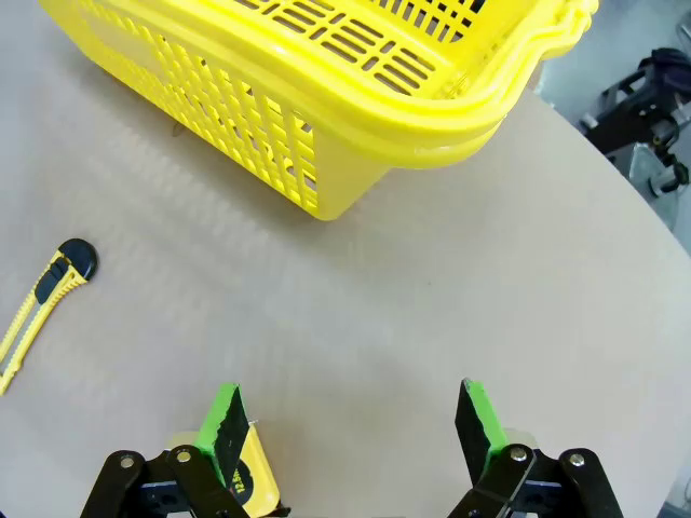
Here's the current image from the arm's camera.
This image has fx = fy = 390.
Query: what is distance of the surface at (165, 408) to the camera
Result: about 22.8 centimeters
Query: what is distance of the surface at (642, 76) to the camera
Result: about 118.2 centimeters
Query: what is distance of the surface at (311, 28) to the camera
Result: about 29.1 centimeters
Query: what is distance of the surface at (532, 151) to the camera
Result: about 30.3 centimeters
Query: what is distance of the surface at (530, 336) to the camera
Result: about 27.0 centimeters
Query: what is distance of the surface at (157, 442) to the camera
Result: about 22.2 centimeters
